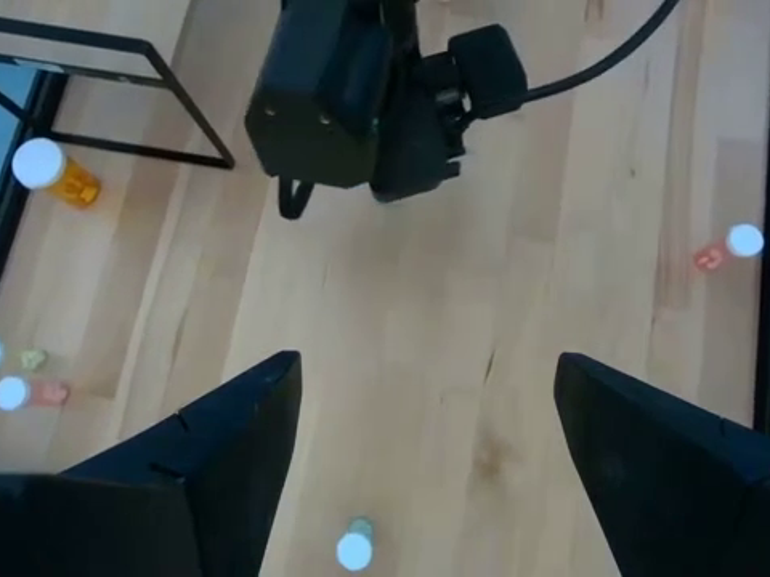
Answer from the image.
Operator: Estimate the distance between the camera and the small bottle at <44, 167>. Tell me briefly.
Robot: 18 inches from the camera.
Operator: Quick one: is the small bottle at <44, 167> under 3 inches wide? Answer yes or no.
Robot: yes
